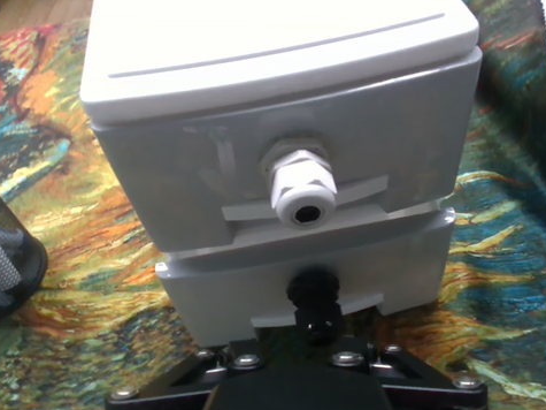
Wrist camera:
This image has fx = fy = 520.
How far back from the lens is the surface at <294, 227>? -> About 22.3 cm
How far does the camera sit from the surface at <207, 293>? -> About 30.2 cm
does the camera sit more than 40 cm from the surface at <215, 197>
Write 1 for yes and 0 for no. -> 0
